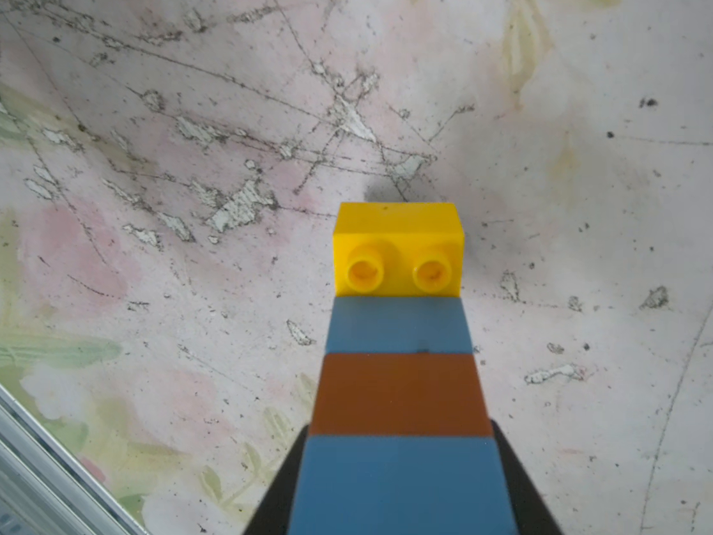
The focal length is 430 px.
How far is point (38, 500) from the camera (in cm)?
30.0
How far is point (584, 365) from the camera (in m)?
0.171
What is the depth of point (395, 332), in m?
0.098
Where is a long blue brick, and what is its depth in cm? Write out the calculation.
Location: (400, 505)
Opposite edges: (291, 515), (512, 515)
Size in pixels = 512 - 291 = 221 px
Real size ≈ 3.3 cm
Depth = focal length * real size / size in pixels = 430 * 3.3 / 221 = 6.4 cm
